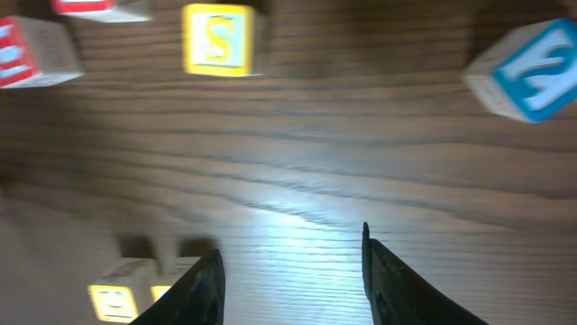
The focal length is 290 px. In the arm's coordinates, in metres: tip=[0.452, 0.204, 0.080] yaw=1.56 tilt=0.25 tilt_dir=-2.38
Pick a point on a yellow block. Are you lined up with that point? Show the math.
Yellow block: pixel (219, 23)
Spot straight below the gripper: (311, 184)
Offset right in the image ≈ -0.039 m
Offset up in the image ≈ 0.084 m
Image right, in the arm's axes = (cos(yaw), sin(yaw)) = (cos(1.56), sin(1.56)) = (0.011, 1.000)
Image up, in the arm's axes = (-sin(yaw), cos(yaw)) = (-1.000, 0.011)
Move = offset right * image right + offset up * image up = -0.039 * (0.011, 1.000) + 0.084 * (-1.000, 0.011) = (-0.084, -0.038) m
Goal = tip + move = (0.452, 0.204) + (-0.084, -0.038) = (0.368, 0.166) m
Length of the move = sqrt((-0.084)^2 + (-0.038)^2) = 0.092 m
Lined up (within 0.02 m)? 0.092 >= 0.02, so no
